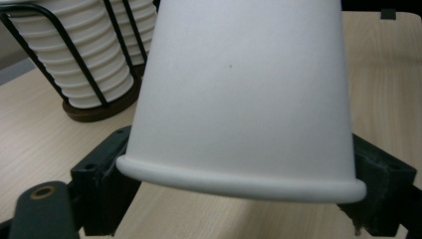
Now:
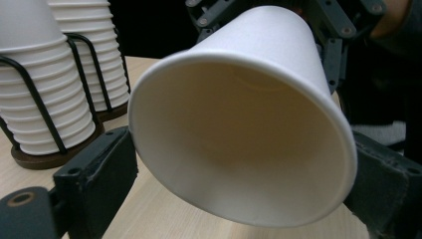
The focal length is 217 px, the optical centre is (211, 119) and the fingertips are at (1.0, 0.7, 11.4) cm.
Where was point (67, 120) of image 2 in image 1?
[105, 73]
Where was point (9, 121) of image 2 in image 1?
[55, 76]
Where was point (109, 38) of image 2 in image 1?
out of view
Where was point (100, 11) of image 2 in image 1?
out of view
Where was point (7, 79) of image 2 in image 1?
[43, 30]
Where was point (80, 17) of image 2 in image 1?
out of view
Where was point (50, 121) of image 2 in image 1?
[89, 75]
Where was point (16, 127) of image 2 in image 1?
[61, 82]
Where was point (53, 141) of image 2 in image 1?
[95, 95]
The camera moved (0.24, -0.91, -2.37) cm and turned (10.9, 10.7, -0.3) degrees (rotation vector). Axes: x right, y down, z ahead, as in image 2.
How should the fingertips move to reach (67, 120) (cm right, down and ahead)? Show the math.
Same point in image 1: (105, 73)
Lens distortion: small, but the shift is too small to rely on once the turn is undone
Depth by eye ≈ 24.1 cm
Right of the camera ≈ -16.2 cm
Down from the camera ≈ 0.1 cm
Offset = (right, down, depth) − fingertips = (-16.2, 0.1, 24.1) − (1.0, 0.7, 11.4) = (-17.2, -0.6, 12.7) cm
Is that point where the fingertips would close? no
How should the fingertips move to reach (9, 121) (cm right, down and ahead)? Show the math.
Same point in image 1: (55, 76)
Lens distortion: small
With the camera's turn undone = (55, 76) rotated by (-10.9, -10.7, 0.3) degrees = (-12, 113)
Disparity in x = -12 − 9 = -21 px
Pixels from centre = -12 − 211 = -223 px
Depth = (focal length × move right − pixels from centre × move ahead) / disparity = (217 × 0.24 − (-223) × (-2.37)) / (-21) = (52.08 − 528.51) / (-21) = -476.43 / (-21) = 22.7 cm
Right of the camera ≈ -21.4 cm
Down from the camera ≈ 0.2 cm
Offset = (right, down, depth) − fingertips = (-21.4, 0.2, 22.7) − (1.0, 0.7, 11.4) = (-22.4, -0.5, 11.3) cm
Is that point where the fingertips would close? no
